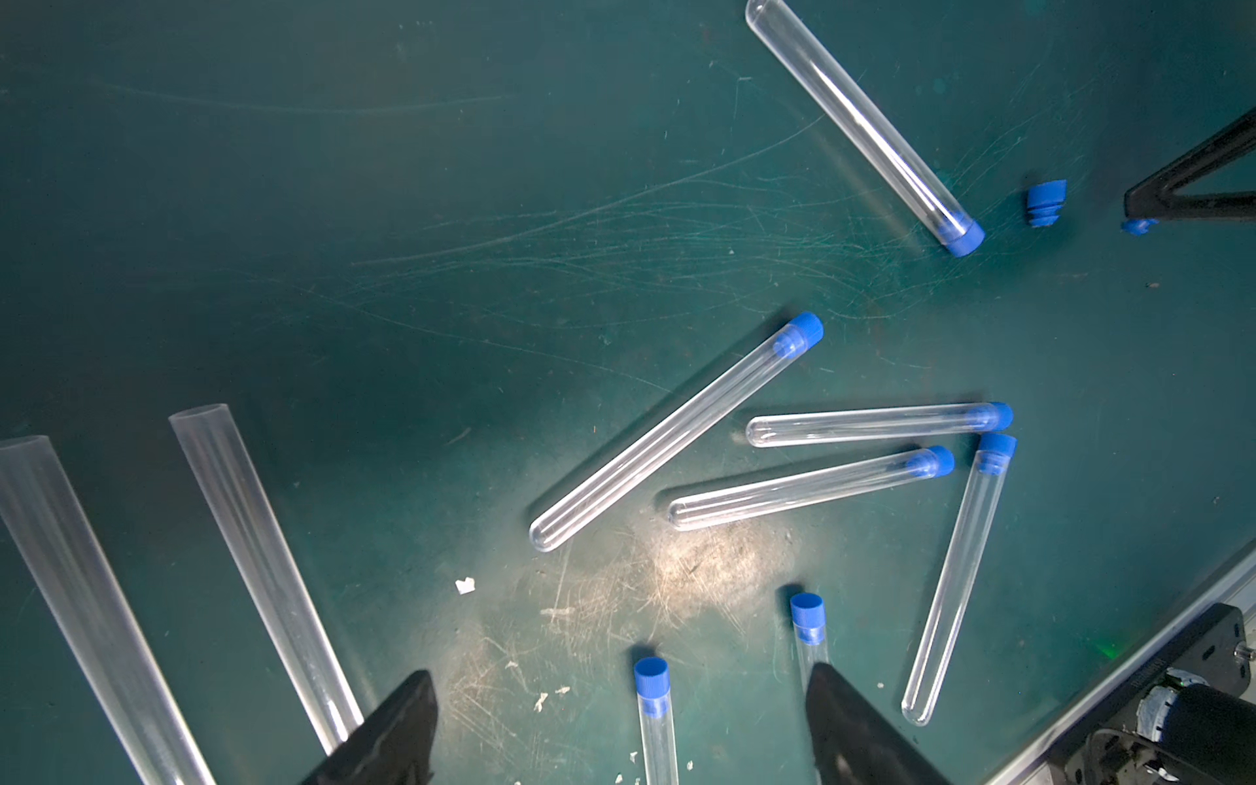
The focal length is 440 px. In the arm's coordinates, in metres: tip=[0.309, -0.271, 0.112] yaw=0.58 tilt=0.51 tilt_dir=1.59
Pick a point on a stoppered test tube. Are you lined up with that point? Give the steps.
Stoppered test tube: at (996, 448)
Where the gripper would land: (558, 528)
Offset right in the image ≈ 0.244 m
Offset up in the image ≈ 0.024 m
Image right, in the arm's axes = (cos(yaw), sin(yaw)) = (cos(0.58), sin(0.58)) = (0.836, 0.548)
Image up, in the arm's axes = (-sin(yaw), cos(yaw)) = (-0.548, 0.836)
Move = offset right · image right + offset up · image up = 0.244 · (0.836, 0.548) + 0.024 · (-0.548, 0.836) = (0.191, 0.154) m
Target = tip + move = (0.309, -0.271) + (0.191, 0.154) = (0.500, -0.117) m
Distance to move = √(0.191² + 0.154²) = 0.245 m
Lined up (within 0.02 m)? 0.245 ≥ 0.02, so no
